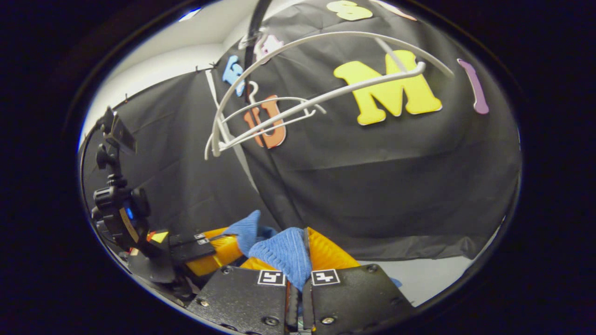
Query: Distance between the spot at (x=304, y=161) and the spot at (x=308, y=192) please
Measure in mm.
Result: 214 millimeters
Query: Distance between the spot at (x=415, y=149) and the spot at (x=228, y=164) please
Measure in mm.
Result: 1055 millimeters
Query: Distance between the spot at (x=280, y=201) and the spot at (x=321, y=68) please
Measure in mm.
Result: 933 millimeters
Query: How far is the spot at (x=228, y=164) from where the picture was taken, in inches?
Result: 37.1 inches
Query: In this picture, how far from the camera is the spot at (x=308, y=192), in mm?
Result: 831 millimeters
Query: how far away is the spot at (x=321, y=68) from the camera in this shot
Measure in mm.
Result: 486 millimeters
